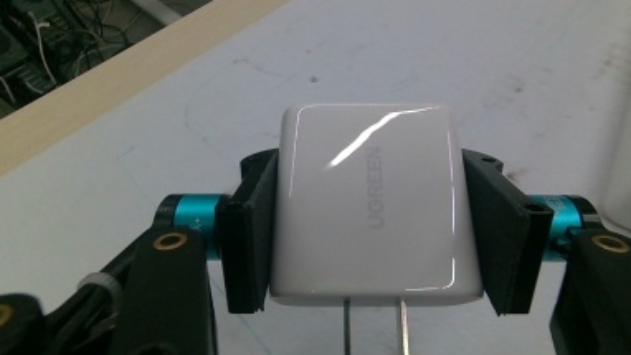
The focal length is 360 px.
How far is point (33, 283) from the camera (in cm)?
20.2
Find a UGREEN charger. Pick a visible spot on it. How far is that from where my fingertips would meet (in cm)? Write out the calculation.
Where the fingertips would meet: at (366, 197), depth ≈ 11.4 cm
UGREEN charger: at (375, 246), depth ≈ 8.7 cm
Forward = object depth - fingertip depth = 8.7 - 11.4 = -2.7 cm
Right of the fingertips ≈ 0.0 cm
Down from the fingertips ≈ 1.0 cm
Total distance = sqrt(forward^2 + right^2 + down^2) = sqrt((-2.7)^2 + 0.0^2 + 1.0^2) = 2.9 cm
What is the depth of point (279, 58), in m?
0.290
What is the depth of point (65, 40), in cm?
120.4
